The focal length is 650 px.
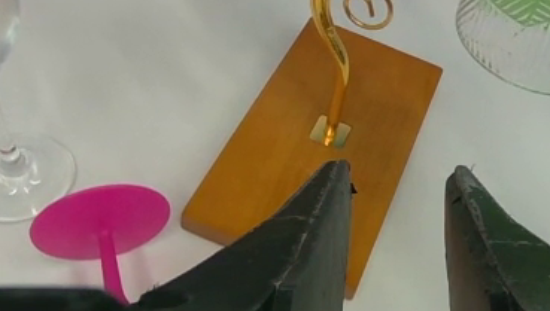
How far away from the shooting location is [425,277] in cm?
43.1

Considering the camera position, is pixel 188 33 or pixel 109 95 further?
pixel 188 33

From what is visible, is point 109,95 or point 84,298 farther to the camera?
point 109,95

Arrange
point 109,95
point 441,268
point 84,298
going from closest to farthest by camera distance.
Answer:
point 84,298 < point 441,268 < point 109,95

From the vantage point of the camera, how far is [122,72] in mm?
512

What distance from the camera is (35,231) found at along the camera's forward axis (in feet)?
1.25

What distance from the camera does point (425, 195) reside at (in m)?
0.47

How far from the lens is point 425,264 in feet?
1.43

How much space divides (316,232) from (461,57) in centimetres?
49.1

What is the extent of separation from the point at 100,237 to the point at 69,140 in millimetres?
109

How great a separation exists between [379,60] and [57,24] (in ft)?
0.83

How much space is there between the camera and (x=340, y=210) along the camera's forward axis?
0.391 feet

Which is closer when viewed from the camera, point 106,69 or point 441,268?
point 441,268

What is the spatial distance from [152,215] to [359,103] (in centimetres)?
17.7

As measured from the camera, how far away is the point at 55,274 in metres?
0.42

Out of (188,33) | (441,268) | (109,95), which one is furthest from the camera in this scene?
(188,33)

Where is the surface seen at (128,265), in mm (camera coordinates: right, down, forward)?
(-86, 67, 425)

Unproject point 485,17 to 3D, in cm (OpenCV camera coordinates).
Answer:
(7.5, -5.0, 22.0)

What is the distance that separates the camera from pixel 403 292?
16.71 inches

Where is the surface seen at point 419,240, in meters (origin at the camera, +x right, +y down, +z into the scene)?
(0.102, 0.059, 0.446)

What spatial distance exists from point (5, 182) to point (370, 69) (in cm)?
26.6

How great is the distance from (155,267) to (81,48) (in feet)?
0.64

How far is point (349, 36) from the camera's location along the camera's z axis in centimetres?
52.7
